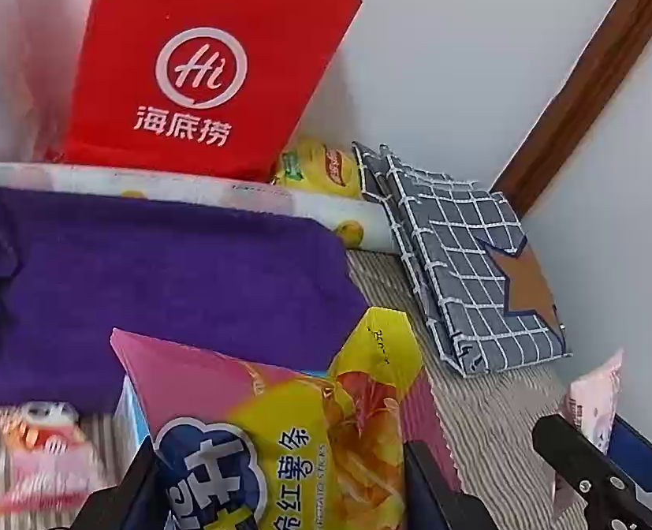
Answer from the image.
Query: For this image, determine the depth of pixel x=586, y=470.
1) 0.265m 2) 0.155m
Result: 2) 0.155m
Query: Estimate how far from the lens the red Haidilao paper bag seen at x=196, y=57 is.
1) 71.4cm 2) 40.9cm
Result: 2) 40.9cm
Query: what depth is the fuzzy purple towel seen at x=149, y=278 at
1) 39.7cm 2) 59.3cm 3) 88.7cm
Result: 1) 39.7cm
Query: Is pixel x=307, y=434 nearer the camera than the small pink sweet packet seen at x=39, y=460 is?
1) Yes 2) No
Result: 1) Yes
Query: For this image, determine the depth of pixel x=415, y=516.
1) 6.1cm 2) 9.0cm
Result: 2) 9.0cm
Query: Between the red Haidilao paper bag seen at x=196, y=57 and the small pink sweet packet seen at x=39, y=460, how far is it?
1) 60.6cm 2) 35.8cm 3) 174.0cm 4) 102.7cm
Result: 2) 35.8cm
